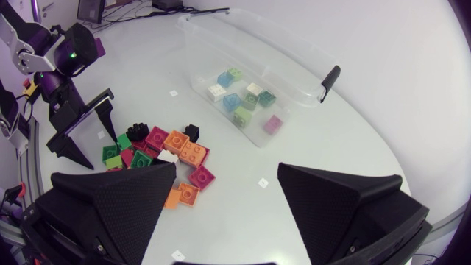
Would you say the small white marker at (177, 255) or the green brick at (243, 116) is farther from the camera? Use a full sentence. Of the small white marker at (177, 255) and the green brick at (243, 116), the more remote from the camera is the green brick.
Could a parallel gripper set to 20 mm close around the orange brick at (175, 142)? Nope
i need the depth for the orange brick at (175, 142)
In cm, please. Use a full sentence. The camera is separated from the orange brick at (175, 142) by 26.8 cm.
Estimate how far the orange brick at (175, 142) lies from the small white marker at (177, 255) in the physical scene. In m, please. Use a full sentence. A string stretched from the small white marker at (177, 255) to the orange brick at (175, 142) would measure 0.188 m.
